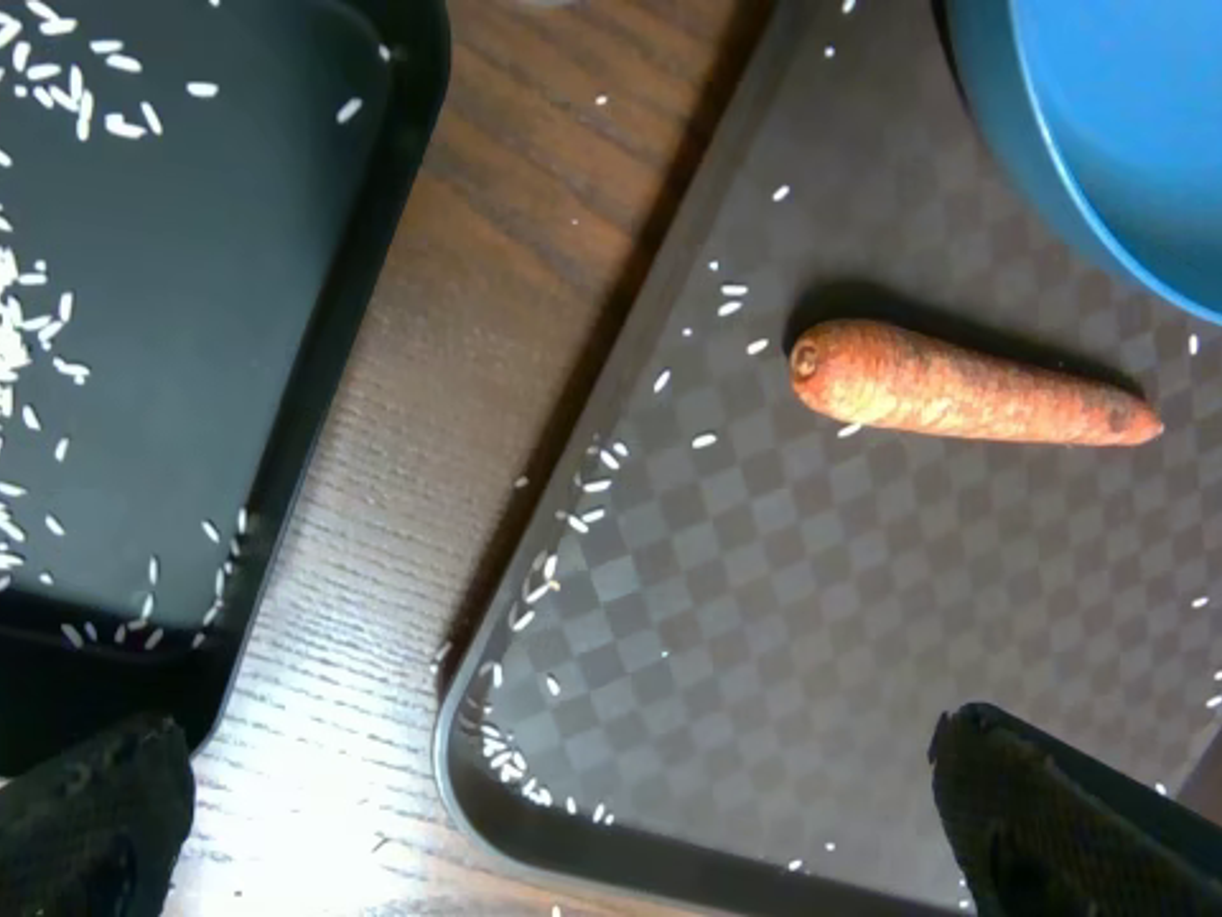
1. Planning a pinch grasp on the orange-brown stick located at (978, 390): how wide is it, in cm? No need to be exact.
Approximately 2cm.
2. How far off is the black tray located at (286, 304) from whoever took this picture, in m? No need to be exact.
Its depth is about 0.19m.
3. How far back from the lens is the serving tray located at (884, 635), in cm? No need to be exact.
26cm.
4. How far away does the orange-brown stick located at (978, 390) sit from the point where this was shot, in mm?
It's about 214mm away.
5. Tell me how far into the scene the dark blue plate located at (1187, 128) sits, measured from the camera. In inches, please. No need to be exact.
The dark blue plate located at (1187, 128) sits about 9in away.
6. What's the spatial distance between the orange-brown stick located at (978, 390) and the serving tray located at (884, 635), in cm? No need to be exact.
My estimate is 9cm.
